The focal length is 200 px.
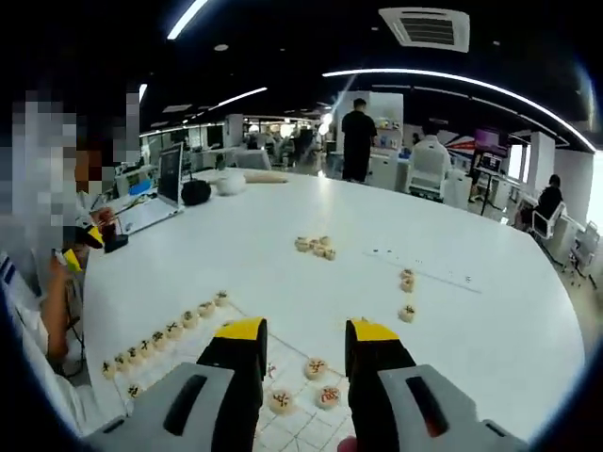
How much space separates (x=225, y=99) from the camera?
4485 millimetres

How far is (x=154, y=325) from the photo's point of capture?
222 millimetres

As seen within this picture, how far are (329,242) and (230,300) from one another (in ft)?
0.837

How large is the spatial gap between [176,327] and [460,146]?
19.085 feet

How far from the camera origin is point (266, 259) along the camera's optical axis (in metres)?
0.409

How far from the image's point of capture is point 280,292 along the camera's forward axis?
1.053 ft

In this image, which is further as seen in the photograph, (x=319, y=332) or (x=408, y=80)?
(x=408, y=80)

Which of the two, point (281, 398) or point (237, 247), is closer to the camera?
point (281, 398)

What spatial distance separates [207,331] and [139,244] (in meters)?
0.413

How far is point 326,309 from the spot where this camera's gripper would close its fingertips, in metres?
0.173

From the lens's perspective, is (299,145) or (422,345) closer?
(422,345)

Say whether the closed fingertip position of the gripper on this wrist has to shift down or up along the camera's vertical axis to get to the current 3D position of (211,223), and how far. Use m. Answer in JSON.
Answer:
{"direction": "up", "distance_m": 0.073}

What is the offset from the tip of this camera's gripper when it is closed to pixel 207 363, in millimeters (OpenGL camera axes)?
(-48, 4, 70)

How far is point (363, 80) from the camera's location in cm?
390.3

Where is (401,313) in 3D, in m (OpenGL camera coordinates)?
(0.149, -0.128, -0.261)

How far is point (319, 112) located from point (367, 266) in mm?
5446

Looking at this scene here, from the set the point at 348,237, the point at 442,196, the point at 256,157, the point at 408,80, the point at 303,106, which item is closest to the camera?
the point at 348,237

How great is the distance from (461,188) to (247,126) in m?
5.464

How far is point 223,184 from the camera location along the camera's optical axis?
0.820 meters

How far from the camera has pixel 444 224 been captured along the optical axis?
0.560 m

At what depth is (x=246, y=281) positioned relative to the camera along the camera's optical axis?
34.4 centimetres

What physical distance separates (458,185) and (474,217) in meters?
2.130

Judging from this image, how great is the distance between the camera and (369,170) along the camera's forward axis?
3.109m

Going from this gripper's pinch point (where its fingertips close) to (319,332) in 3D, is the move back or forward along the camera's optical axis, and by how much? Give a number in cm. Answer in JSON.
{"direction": "forward", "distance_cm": 11.9}

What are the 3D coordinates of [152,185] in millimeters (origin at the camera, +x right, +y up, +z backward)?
(-1123, 328, -1136)

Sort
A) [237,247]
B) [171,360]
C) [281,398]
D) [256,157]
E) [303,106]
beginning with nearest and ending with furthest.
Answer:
[281,398], [171,360], [237,247], [256,157], [303,106]

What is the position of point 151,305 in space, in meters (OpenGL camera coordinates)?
(-0.271, -0.135, -0.258)
